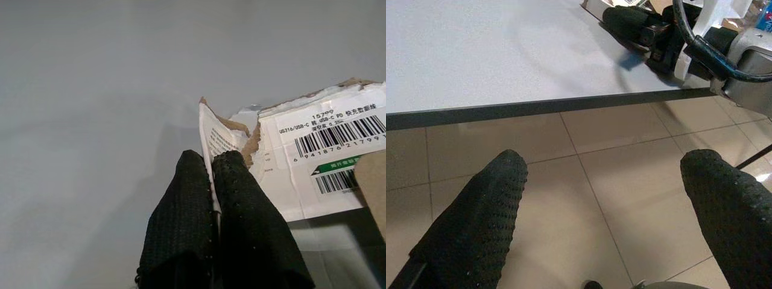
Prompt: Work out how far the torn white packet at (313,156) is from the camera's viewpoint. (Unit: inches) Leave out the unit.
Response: 4.7

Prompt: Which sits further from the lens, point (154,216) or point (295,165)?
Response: point (295,165)

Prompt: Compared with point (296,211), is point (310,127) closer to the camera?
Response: nope

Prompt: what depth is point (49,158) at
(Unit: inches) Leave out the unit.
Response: 5.3

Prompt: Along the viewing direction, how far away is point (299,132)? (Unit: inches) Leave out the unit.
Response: 5.2

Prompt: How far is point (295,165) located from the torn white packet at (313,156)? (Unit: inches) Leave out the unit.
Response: 0.4

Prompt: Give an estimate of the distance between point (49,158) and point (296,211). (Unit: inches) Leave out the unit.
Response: 5.1

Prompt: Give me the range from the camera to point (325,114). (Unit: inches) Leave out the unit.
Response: 5.1

